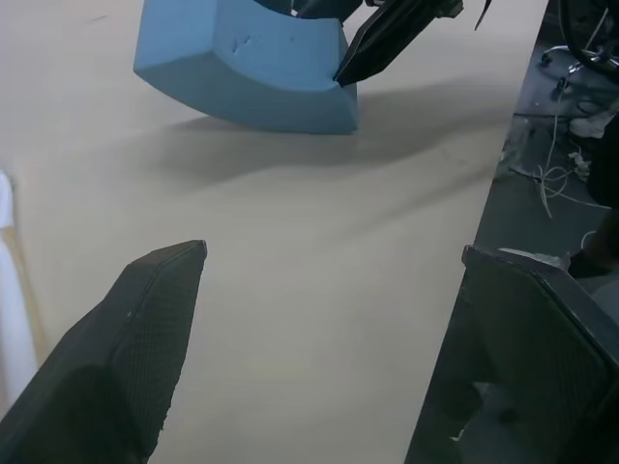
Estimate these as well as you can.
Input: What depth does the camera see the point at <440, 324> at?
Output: 178 mm.
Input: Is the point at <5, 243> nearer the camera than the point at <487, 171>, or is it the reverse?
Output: The point at <5, 243>.
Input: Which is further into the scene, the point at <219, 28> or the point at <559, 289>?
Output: The point at <219, 28>.
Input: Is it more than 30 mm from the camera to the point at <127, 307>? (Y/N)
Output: Y.
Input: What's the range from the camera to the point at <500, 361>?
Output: 79 mm.
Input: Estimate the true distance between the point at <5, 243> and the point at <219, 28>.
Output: 152 mm.
